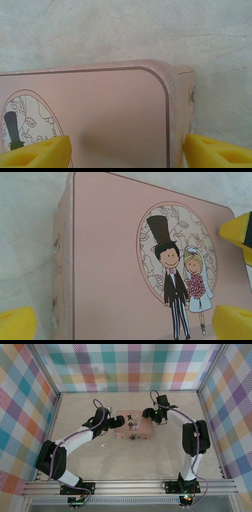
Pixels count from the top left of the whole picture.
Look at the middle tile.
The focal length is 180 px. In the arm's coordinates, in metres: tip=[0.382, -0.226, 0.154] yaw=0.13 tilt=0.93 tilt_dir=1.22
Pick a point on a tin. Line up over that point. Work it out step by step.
Tin: at (106, 273)
Going straight down, the gripper lands at: (89, 314)
Offset right in the image ~ 0.013 m
Offset up in the image ~ 0.030 m
Image right, in the arm's axes = (cos(yaw), sin(yaw)) = (cos(0.13), sin(0.13)) = (0.992, 0.130)
Image up, in the arm's axes = (-sin(yaw), cos(yaw)) = (-0.130, 0.992)
Move = offset right * image right + offset up * image up = 0.013 * (0.992, 0.130) + 0.030 * (-0.130, 0.992) = (0.009, 0.031) m
Target = tip + move = (0.382, -0.226) + (0.009, 0.031) = (0.391, -0.195) m
Length of the move = sqrt(0.009**2 + 0.031**2) = 0.032 m
Lined up already (within 0.02 m)? 0.032 >= 0.02, so no
